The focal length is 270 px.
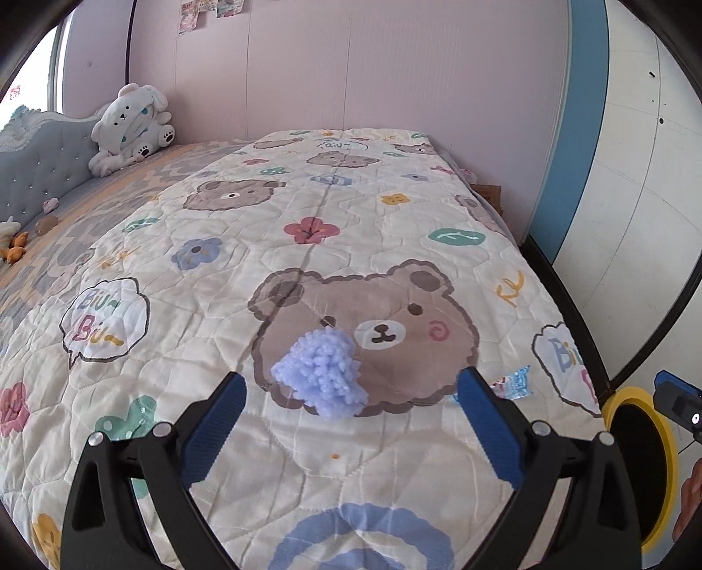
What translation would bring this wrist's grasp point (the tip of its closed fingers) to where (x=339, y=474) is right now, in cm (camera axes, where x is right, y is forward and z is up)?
(-0.7, 2.2, -8.3)

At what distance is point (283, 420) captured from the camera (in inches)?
7.17

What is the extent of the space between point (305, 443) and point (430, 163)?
92.5 centimetres

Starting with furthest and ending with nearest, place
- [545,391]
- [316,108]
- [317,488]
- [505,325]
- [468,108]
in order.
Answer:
1. [316,108]
2. [468,108]
3. [505,325]
4. [545,391]
5. [317,488]

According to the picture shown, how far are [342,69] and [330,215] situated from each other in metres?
1.228

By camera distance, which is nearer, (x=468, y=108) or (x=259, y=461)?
(x=259, y=461)

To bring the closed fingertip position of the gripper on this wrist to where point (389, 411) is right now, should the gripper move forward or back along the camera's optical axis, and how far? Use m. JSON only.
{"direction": "forward", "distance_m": 0.061}

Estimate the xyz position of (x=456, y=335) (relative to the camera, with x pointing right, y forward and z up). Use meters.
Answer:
(0.103, 0.248, -0.036)

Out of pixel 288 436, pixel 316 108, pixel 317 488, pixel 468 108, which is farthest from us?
pixel 316 108

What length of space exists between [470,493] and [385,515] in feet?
0.199

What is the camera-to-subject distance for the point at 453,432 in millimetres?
175

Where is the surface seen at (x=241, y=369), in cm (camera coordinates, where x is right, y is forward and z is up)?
(-9.2, 20.8, -6.0)

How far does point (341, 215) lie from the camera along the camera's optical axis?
0.452 m

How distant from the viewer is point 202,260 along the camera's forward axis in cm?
32.9

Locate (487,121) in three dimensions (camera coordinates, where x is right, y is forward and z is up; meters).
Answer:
(0.735, 1.081, 0.953)

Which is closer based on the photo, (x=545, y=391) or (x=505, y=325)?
(x=545, y=391)

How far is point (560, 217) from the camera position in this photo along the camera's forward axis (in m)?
1.060

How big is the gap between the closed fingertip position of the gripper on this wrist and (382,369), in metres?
0.096

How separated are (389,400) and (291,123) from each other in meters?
1.594

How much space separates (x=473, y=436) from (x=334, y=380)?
0.386ft

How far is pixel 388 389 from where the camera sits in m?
0.206

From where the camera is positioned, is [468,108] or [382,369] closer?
[382,369]

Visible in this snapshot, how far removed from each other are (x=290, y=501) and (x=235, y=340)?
0.149m

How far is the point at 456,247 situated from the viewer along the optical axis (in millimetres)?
384

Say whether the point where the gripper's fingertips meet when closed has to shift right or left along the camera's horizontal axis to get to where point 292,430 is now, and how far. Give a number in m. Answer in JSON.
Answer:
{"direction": "left", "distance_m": 0.042}

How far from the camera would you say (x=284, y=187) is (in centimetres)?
55.9

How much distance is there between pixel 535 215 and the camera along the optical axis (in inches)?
52.09
